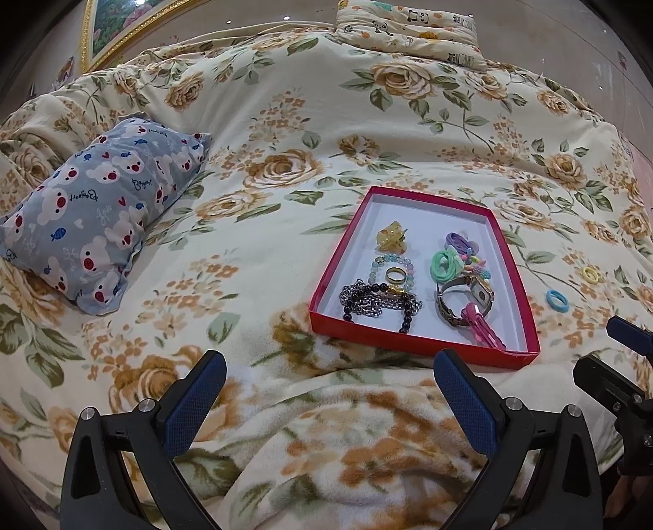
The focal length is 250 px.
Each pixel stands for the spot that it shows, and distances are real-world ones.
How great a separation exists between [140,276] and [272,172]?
0.37 metres

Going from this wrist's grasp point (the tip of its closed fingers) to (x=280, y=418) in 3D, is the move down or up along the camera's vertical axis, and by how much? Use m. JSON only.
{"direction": "down", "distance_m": 0.068}

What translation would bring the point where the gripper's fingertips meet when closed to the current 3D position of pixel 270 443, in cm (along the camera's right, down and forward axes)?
(-4.1, 8.0, 1.3)

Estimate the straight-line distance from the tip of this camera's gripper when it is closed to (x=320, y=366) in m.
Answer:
0.10

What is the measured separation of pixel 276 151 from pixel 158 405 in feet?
1.97

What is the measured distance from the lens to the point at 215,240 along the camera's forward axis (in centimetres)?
38.8

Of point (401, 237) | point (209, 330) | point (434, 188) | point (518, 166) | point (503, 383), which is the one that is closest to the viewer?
point (503, 383)

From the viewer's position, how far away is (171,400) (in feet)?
0.22

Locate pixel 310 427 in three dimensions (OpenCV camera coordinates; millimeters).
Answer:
(-13, 99, 146)

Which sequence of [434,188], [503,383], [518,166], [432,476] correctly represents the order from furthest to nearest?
[518,166] → [434,188] → [503,383] → [432,476]

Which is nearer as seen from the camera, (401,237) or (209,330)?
(209,330)

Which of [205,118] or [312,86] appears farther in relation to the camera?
[205,118]

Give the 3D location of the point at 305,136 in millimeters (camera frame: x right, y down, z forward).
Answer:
(-61, -344, 534)

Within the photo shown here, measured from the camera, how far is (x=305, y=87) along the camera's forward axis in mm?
484

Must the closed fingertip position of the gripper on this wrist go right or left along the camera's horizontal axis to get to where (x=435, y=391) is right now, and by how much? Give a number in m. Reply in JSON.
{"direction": "right", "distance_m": 0.074}

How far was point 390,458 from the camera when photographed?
112 mm

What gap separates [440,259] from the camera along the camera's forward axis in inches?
11.09

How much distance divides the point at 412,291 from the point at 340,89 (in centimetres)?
53.5

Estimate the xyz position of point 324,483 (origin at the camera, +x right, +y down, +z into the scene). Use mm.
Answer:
(-3, 113, 105)

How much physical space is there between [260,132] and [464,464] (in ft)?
2.27

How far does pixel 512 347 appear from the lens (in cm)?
19.2

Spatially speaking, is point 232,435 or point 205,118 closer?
point 232,435

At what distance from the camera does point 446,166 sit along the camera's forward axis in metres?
0.55

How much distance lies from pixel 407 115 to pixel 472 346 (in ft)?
1.92

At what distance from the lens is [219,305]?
282 millimetres

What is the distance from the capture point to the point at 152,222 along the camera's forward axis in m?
0.46

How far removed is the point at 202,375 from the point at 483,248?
366mm
